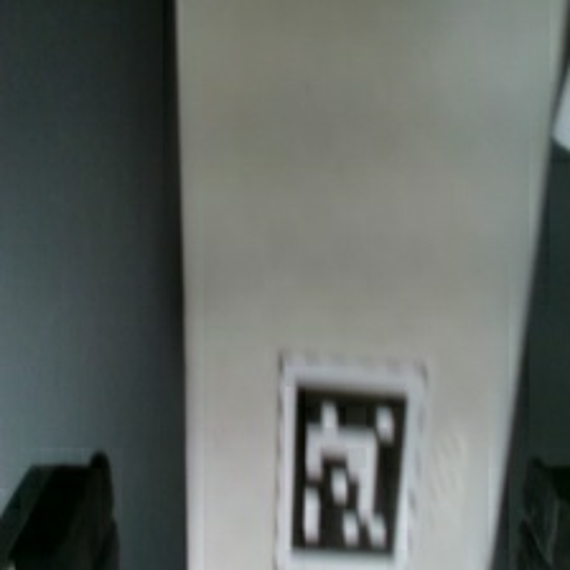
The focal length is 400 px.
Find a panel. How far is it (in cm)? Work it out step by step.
Pixel: (344, 230)
Edge pixels: (187, 284), (528, 284)
Size in pixels = 528 - 187 = 341 px
Real size: about 6.0 cm
Distance = focal length * real size / size in pixels = 400 * 6.0 / 341 = 7.0 cm
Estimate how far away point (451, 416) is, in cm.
7.5
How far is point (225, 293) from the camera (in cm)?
7.0
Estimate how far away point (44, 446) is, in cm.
10.8
